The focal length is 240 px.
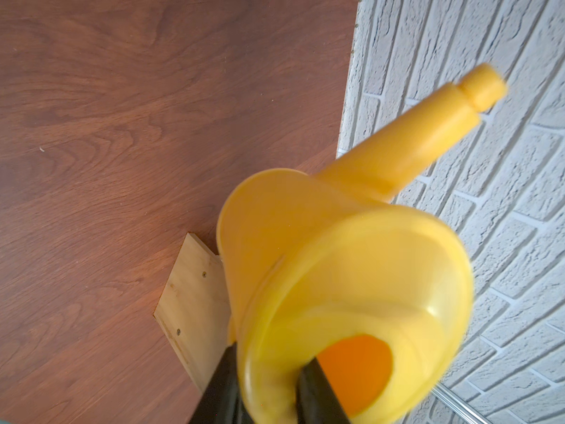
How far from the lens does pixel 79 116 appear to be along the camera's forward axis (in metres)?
0.217

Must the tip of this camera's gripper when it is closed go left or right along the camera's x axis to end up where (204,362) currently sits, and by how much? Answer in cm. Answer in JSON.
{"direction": "left", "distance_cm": 9.8}

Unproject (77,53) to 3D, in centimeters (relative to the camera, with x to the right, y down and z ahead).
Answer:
(-17.8, -12.9, 20.0)

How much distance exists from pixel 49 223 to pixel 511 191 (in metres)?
0.676

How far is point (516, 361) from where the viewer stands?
1.860 ft

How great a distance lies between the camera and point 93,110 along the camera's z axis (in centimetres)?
22.3

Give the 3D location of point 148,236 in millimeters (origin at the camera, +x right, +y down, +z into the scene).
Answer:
(-188, 32, 321)

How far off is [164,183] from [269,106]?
200mm

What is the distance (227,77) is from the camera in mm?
311

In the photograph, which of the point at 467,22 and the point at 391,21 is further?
the point at 391,21

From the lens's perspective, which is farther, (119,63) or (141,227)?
(141,227)

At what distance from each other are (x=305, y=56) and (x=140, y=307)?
18.21 inches

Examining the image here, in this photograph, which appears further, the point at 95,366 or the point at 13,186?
the point at 95,366

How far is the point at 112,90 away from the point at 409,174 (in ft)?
0.890

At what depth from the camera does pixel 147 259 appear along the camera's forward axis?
33.4cm

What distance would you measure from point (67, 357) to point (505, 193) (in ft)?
2.431

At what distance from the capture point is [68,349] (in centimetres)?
30.1

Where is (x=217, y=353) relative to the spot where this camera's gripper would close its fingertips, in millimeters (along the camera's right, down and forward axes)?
(-78, 116, 199)

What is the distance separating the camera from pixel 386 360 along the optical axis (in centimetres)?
8.4

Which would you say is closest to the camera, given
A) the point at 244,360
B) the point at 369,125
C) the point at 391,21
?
the point at 244,360

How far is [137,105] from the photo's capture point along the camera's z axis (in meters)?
0.249

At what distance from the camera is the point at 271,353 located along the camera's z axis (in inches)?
2.67

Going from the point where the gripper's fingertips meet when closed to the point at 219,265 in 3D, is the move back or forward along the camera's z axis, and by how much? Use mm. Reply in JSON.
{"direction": "forward", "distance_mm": 221}

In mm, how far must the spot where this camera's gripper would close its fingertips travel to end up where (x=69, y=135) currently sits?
263

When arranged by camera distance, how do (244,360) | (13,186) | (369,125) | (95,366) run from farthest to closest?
(369,125), (95,366), (13,186), (244,360)

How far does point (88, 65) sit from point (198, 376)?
1.140ft

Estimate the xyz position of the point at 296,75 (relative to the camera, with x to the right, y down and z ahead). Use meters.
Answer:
(0.022, -0.210, 0.400)
